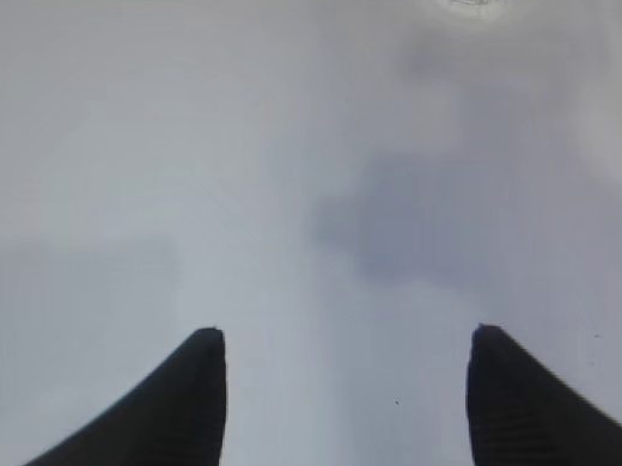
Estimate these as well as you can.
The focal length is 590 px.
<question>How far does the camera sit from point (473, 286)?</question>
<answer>Close to 29.4 centimeters.</answer>
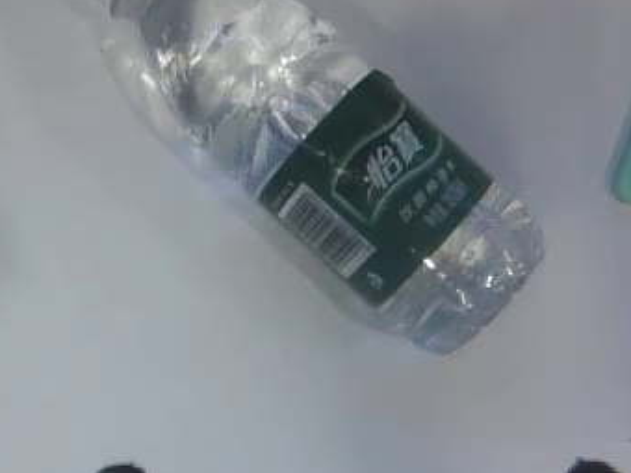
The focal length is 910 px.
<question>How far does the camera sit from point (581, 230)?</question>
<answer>Close to 34.6 centimeters.</answer>
